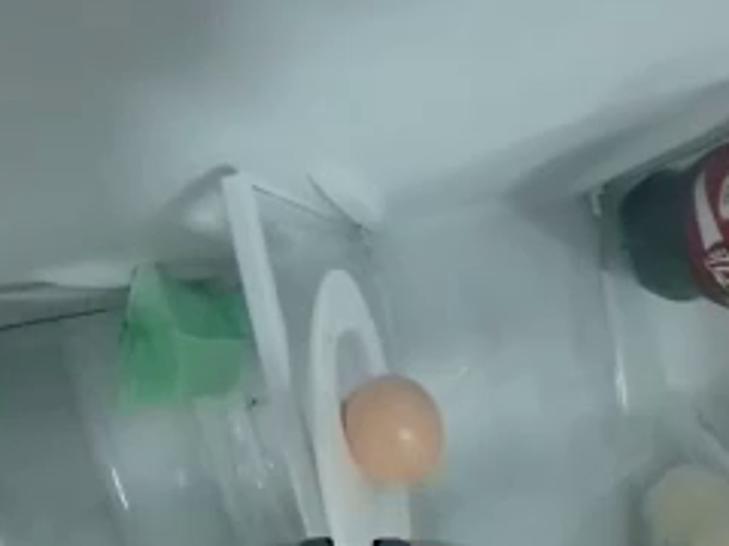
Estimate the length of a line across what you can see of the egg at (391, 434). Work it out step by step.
Real span ≈ 3.7 cm
Opposite edges: (391, 377), (391, 483)
Span in the image = 483 − 377 = 106 px
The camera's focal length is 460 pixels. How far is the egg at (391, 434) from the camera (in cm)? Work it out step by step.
Distance from the camera = focal length × real span / span in the image = 460 × 3.7 / 106 = 16.1 cm
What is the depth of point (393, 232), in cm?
39.3
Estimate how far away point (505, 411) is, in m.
0.40
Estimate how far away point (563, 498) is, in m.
0.41
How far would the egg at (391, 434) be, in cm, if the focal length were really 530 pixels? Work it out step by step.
Distance from the camera = focal length × real span / span in the image = 530 × 3.7 / 106 = 18.5 cm
